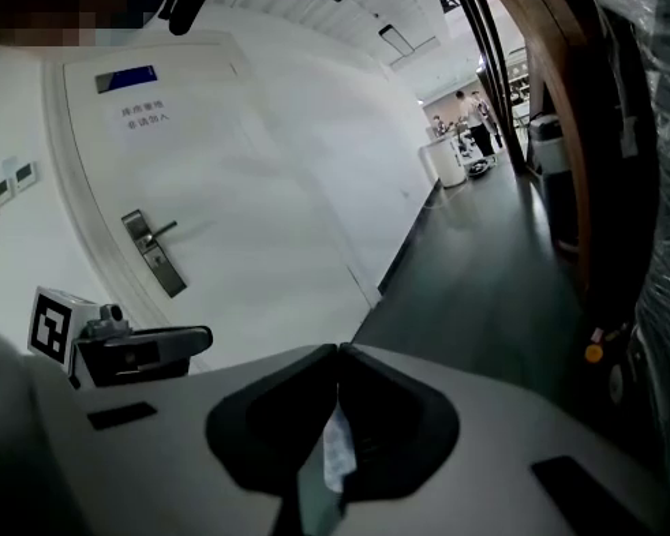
> So how far away from us is the door handle @ [150, 248] in this picture? Roughly is fine. Tell me briefly.
Around 0.6 metres.
> How far does point [236, 235] lie from the point of view of this shot? Roughly is fine. Tell me briefly.
Depth: 0.8 metres.
> Along the viewing direction, how far away is point [400, 236]? Roughly is fine. Tell me briefly.
It's roughly 1.8 metres from the lens.
> Which one's further back, point [313, 66] or point [250, 244]? Tell me briefly.
Point [313, 66], I'd say.
> What's the camera's distance to point [332, 90]? Roughly is fine. Tell me briefly.
Approximately 1.4 metres.
